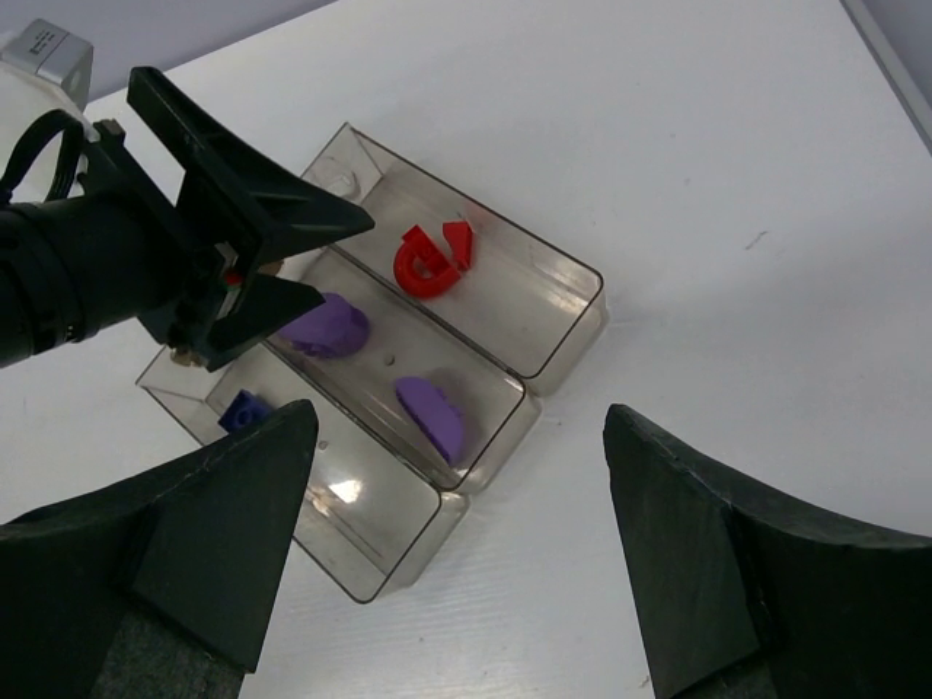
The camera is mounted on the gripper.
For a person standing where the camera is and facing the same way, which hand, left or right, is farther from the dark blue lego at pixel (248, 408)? right
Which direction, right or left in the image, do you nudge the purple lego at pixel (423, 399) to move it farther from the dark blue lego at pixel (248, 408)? right
